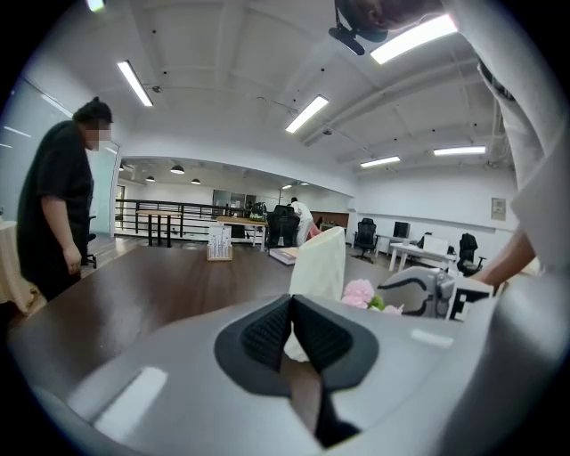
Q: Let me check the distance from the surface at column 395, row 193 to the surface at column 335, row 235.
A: Somewhere around 5.26 meters.
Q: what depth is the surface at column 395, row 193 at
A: The camera is 3.79 meters from the surface at column 395, row 193.
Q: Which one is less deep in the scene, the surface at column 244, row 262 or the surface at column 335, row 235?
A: The nearer one is the surface at column 335, row 235.
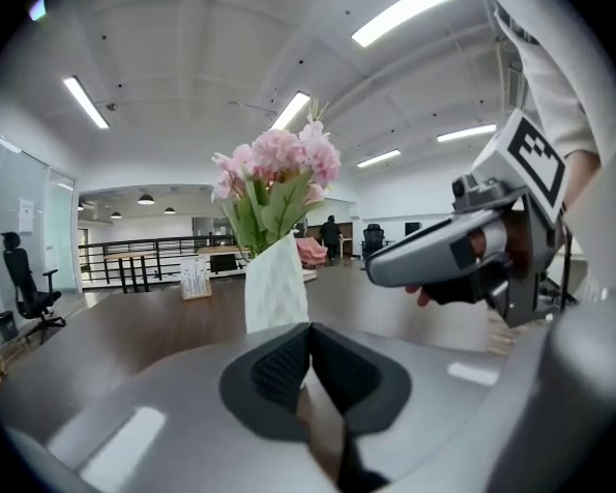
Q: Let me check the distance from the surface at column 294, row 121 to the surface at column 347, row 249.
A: Somewhere around 4.63 meters.
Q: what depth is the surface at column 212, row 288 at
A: The camera is 0.56 meters from the surface at column 212, row 288.
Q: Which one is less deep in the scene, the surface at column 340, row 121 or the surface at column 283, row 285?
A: The nearer one is the surface at column 283, row 285.
